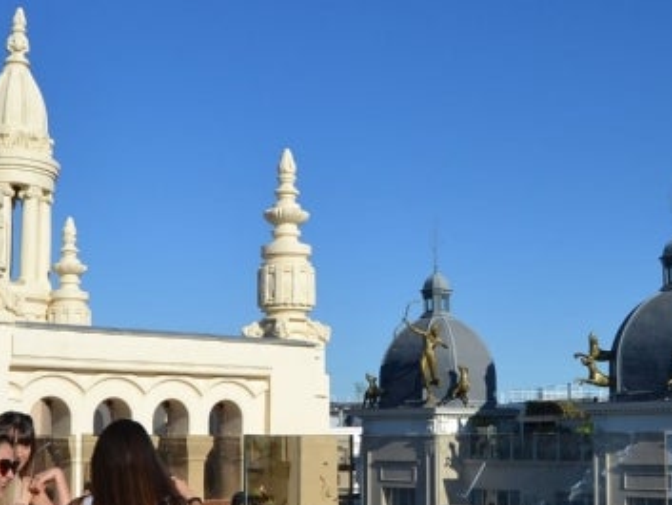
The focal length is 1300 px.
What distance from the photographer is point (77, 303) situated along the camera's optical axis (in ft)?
87.1

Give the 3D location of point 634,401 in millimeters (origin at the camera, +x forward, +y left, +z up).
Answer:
(28816, -6675, -3314)

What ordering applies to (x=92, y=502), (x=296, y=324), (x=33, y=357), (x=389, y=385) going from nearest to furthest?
(x=92, y=502) < (x=33, y=357) < (x=296, y=324) < (x=389, y=385)

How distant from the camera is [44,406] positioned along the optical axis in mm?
19854

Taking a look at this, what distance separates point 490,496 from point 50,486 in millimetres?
13013

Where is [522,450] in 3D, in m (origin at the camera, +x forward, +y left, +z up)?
(19.64, -2.84, -3.01)

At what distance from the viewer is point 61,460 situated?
1064cm

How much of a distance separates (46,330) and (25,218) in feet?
18.5

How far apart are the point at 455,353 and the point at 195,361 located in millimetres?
19733

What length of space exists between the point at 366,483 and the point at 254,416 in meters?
4.03

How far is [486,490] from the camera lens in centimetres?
2095

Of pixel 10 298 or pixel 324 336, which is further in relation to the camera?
pixel 324 336

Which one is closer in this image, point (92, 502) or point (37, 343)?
point (92, 502)

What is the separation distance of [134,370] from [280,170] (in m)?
4.62

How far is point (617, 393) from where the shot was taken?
101 feet

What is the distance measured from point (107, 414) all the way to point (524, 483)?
22.6 ft

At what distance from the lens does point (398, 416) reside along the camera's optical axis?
1322 inches

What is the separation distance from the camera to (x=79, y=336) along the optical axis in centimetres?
1949

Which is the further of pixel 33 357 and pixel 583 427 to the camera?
pixel 583 427

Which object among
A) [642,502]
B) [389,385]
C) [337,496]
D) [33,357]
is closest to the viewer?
[337,496]

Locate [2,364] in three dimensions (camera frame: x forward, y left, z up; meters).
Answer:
(17.94, 4.57, -1.55)

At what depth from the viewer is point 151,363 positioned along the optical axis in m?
20.4

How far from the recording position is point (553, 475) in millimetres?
17631
